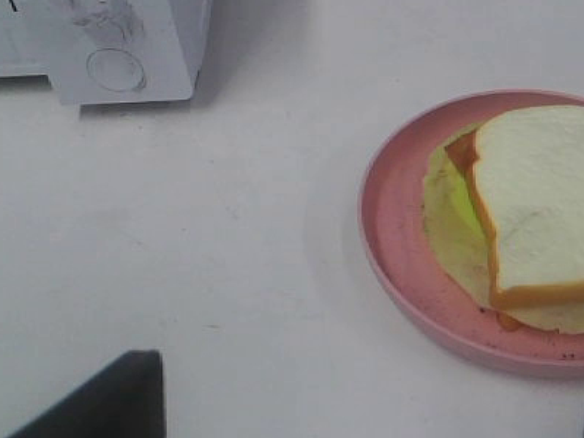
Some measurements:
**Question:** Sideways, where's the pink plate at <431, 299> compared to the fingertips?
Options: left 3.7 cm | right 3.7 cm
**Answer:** right 3.7 cm

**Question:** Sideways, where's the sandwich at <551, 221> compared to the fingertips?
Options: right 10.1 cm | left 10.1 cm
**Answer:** right 10.1 cm

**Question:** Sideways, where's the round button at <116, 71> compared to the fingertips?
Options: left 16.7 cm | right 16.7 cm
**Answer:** left 16.7 cm

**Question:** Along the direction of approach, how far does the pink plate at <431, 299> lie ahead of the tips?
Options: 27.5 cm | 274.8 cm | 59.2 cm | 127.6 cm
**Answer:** 27.5 cm

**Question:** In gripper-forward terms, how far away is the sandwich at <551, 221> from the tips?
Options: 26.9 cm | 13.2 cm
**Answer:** 26.9 cm

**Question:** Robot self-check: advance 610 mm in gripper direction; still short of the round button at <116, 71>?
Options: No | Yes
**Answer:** No

